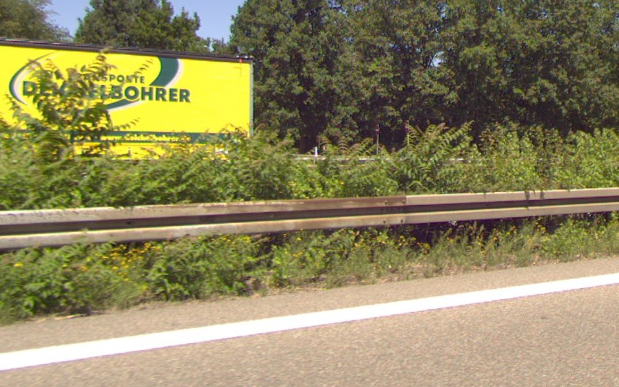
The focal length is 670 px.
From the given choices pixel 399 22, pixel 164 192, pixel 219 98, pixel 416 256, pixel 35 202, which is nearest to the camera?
pixel 35 202

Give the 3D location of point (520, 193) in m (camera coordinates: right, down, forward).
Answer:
(2.57, 0.01, 8.01)

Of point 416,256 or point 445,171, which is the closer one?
point 416,256

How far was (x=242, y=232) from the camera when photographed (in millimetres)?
6351

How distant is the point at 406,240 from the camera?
766 cm

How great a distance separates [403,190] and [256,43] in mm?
50601

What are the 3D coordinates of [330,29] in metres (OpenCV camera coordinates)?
(1.75, -12.96, 54.86)

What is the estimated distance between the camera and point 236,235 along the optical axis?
6.34m

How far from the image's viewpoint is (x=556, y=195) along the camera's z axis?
27.1ft

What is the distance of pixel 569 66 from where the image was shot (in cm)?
5705

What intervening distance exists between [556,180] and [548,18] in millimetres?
50367

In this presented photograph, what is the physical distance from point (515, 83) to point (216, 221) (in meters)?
52.1

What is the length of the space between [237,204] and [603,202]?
4984mm

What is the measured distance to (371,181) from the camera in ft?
23.9

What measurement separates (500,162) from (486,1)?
161 ft

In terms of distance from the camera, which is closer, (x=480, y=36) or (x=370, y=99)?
(x=480, y=36)

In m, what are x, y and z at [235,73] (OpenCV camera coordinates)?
(-2.06, -3.27, 19.31)

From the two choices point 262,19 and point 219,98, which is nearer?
point 219,98

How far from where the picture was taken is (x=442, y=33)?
186ft

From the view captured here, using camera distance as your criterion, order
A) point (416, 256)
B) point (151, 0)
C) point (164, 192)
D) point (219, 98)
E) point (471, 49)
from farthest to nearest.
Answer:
point (151, 0)
point (471, 49)
point (219, 98)
point (416, 256)
point (164, 192)

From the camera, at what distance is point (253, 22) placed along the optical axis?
55669 millimetres

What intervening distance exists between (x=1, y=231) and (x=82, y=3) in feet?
210

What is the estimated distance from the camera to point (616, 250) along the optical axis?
7.76m
